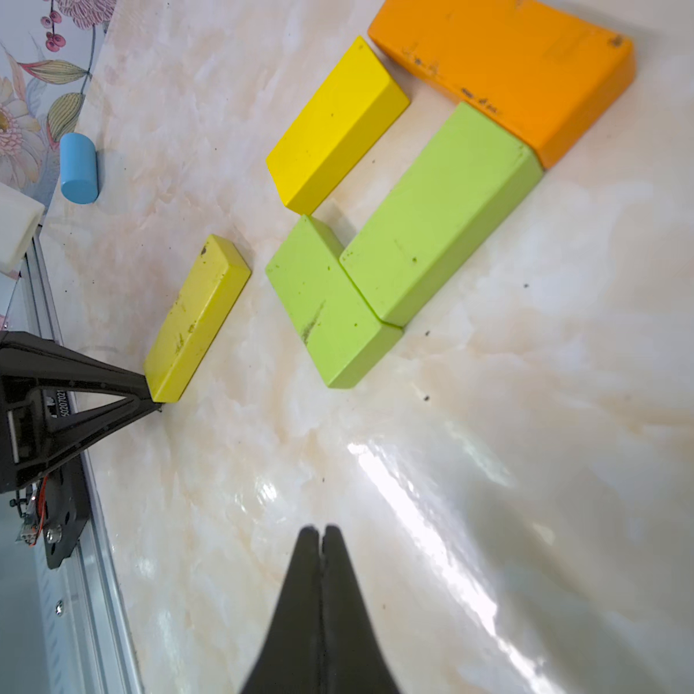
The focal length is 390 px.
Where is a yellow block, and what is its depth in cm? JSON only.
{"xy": [355, 104], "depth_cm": 14.5}
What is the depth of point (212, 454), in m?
0.199
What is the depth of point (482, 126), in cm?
11.2
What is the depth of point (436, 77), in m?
0.124
